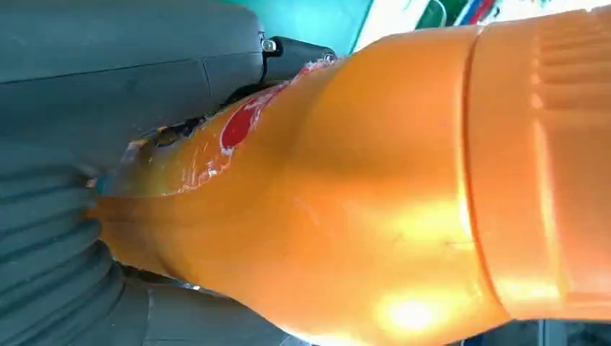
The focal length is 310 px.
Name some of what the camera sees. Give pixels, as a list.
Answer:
- bottle [404,188]

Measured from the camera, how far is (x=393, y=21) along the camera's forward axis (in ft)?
3.013
